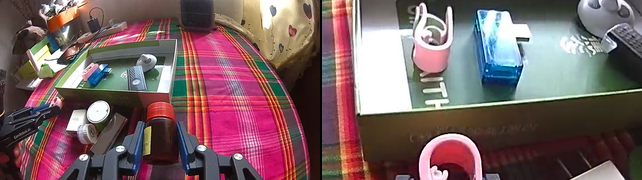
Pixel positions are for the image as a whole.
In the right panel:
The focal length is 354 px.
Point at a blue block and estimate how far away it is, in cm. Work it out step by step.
Position in the image: (498, 55)
Edge pixels: (476, 51), (517, 44)
Span in pixels = sqrt((517 - 476)**2 + (51 - 44)**2) = 42 px
True span ~ 2.5 cm
Distance = focal length * true span / span in pixels = 354 * 2.5 / 42 = 21.1 cm
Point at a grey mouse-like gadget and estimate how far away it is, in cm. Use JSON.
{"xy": [606, 12], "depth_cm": 23.7}
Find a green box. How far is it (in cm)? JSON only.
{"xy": [388, 118], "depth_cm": 14.0}
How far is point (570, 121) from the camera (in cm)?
16.8
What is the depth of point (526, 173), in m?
0.168
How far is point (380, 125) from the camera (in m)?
0.143
